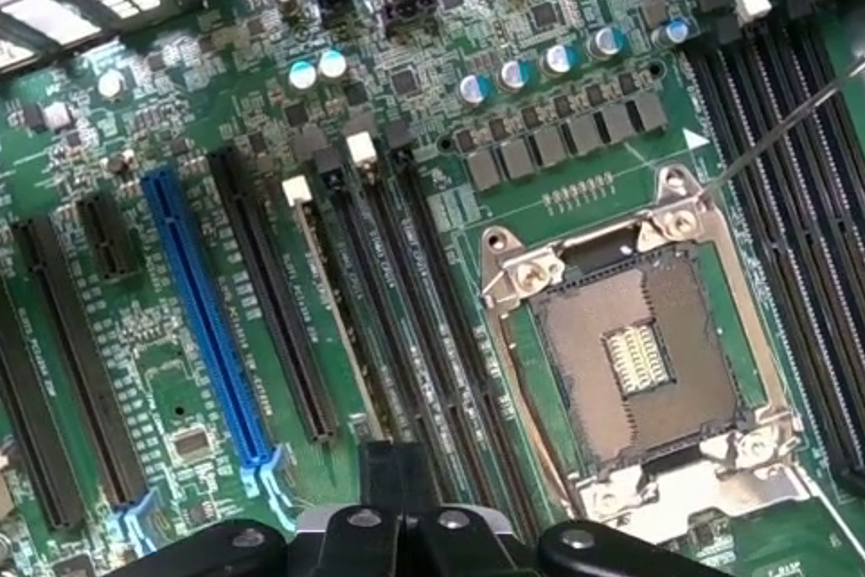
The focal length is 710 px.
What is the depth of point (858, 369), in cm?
20.7
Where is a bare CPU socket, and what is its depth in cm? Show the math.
Pixel: (646, 363)
Opposite edges: (536, 400), (761, 324)
Apparent size = sqrt((761 - 536)^2 + (400 - 324)^2) = 237 px
True size: about 7.1 cm
Depth = focal length * true size / apparent size = 710 * 7.1 / 237 = 21.3 cm
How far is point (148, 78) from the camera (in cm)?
21.4
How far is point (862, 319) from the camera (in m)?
0.206
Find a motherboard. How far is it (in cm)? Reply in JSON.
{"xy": [126, 121], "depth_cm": 21.4}
